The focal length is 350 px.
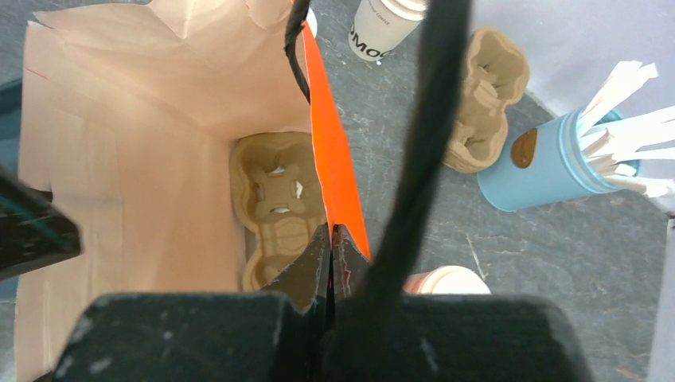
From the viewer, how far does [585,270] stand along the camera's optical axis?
550mm

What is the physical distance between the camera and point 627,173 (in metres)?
0.342

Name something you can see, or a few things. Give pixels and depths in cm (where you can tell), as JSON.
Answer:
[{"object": "black cord handle", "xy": [422, 158]}, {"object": "pulp cup carrier", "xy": [275, 207], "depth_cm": 33.6}]

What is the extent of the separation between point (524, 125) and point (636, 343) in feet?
1.304

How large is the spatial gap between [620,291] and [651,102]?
1.011ft

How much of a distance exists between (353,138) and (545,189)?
0.251 metres

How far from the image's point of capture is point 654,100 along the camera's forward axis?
0.527 m

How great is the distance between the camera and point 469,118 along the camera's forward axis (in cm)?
47.6

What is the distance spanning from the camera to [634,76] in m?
0.339

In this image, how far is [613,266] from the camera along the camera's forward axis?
1.885ft

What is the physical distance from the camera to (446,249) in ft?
1.537

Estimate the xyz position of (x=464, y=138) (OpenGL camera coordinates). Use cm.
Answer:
(17.9, 7.5, -47.8)

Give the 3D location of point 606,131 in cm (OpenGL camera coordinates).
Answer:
(26.9, 6.0, -33.8)

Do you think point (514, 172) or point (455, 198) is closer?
point (514, 172)

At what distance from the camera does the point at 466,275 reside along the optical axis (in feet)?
1.092

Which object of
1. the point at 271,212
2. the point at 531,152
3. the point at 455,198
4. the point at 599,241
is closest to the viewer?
the point at 271,212

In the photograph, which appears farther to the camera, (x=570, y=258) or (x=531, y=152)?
(x=570, y=258)

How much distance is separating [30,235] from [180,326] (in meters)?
0.125
